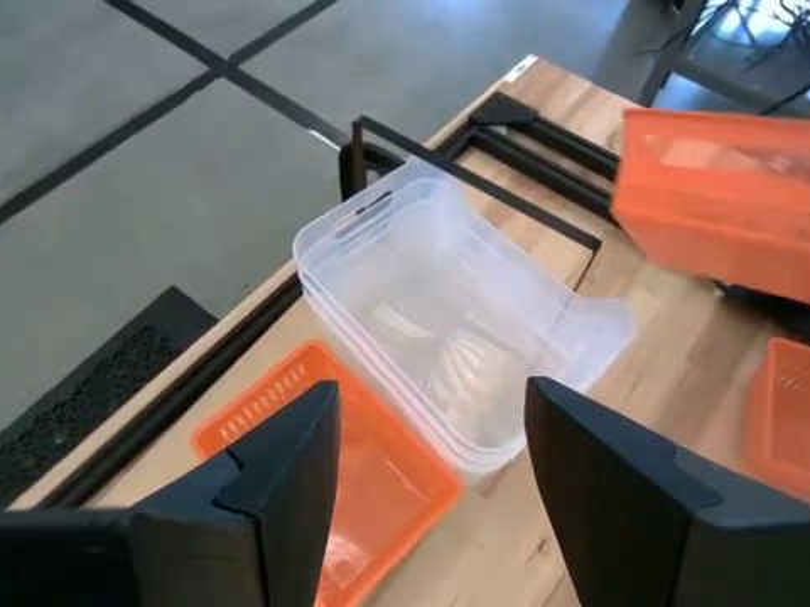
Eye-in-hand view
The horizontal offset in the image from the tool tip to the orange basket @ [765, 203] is 174 mm right.
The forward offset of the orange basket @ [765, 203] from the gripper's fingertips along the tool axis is 167 mm.
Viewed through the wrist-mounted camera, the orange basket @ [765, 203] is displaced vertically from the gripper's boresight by 14 mm up.
